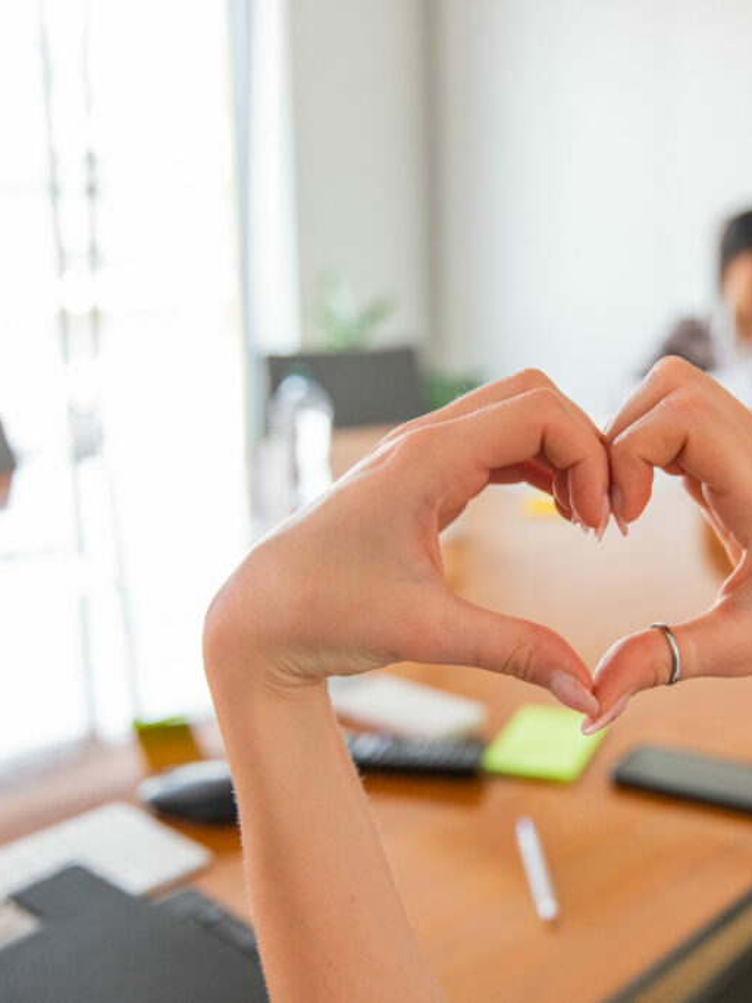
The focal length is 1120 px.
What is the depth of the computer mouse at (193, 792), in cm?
92.2
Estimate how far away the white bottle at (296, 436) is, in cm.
154.0
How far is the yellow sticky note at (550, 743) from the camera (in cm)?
103.7
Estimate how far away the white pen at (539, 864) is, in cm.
83.3
